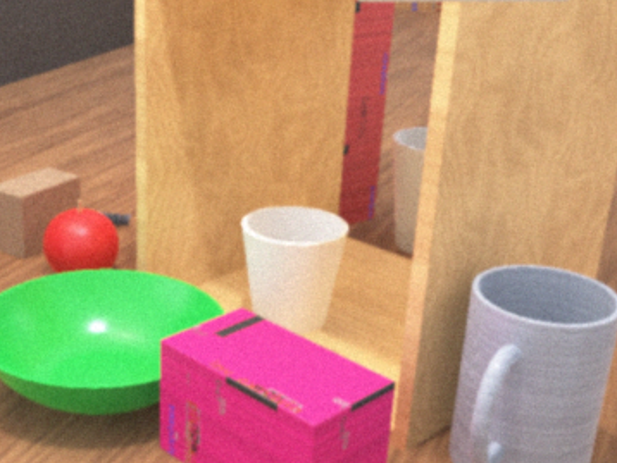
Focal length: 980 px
viewer distance to the cup seen at [293, 269]: 69.0 cm
viewer distance to the box seen at [276, 420]: 50.8 cm
viewer distance to the bowl seen at [87, 336]: 69.7 cm
viewer distance to the surface at [459, 160]: 55.2 cm
viewer distance to the surface at [514, 455]: 56.3 cm
viewer distance to the surface at [450, 216]: 56.3 cm
